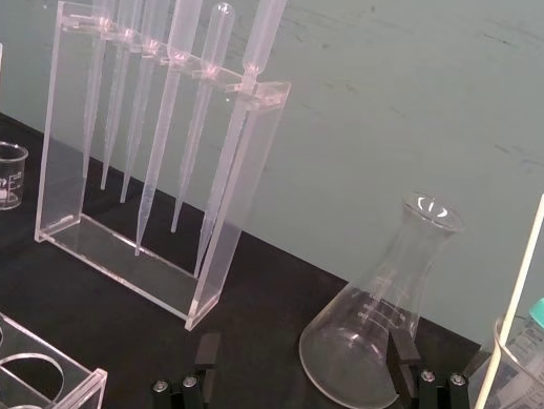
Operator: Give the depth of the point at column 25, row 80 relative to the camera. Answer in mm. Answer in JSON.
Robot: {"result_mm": 836}
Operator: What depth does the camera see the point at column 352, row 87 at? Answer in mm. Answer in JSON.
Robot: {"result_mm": 621}
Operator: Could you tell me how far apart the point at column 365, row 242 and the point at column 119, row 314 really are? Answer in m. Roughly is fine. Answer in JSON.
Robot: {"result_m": 0.47}
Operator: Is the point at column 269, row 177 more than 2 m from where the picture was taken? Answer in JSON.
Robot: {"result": false}
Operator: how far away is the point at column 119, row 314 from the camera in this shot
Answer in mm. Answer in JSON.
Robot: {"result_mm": 301}
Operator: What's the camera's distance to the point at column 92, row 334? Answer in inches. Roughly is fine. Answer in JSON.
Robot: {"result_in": 11}
